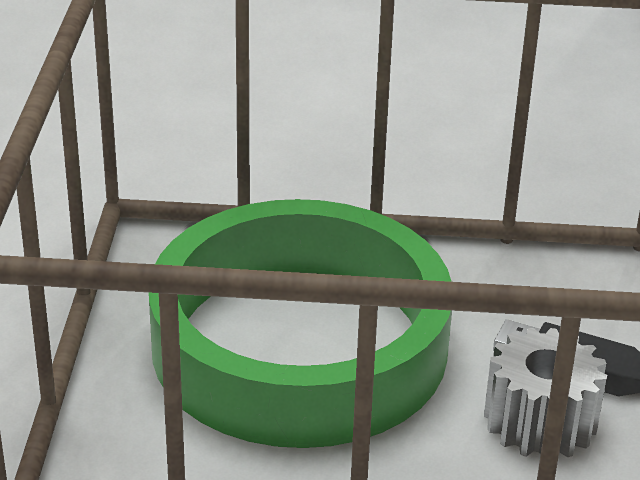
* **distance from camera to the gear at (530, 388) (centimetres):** 41.8
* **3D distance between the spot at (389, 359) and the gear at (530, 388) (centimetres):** 4.1
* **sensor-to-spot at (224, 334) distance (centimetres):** 46.9
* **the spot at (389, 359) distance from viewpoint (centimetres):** 42.4
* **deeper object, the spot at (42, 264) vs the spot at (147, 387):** spot at (147, 387)
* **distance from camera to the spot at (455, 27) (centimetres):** 64.3
